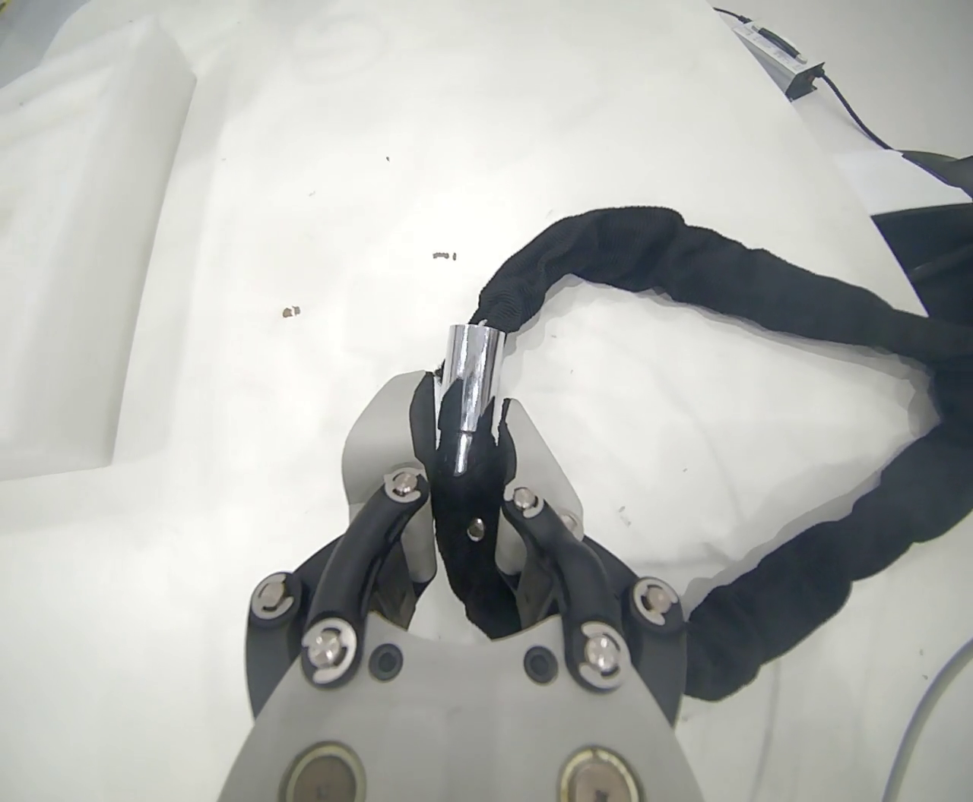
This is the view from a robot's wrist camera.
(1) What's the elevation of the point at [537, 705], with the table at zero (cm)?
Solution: roughly 8.4 cm
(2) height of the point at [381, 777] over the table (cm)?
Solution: roughly 9.2 cm
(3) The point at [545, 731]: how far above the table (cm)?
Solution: roughly 8.6 cm
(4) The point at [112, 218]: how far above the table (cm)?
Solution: roughly 1.9 cm
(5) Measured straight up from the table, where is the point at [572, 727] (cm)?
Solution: roughly 8.5 cm
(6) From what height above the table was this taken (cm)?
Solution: roughly 14.8 cm
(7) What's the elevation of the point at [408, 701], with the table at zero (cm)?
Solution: roughly 8.6 cm
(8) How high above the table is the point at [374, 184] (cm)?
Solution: roughly 0.0 cm
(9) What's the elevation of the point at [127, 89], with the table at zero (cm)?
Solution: roughly 3.4 cm
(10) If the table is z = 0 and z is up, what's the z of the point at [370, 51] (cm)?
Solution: roughly 0.0 cm
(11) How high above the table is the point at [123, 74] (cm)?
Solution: roughly 3.8 cm
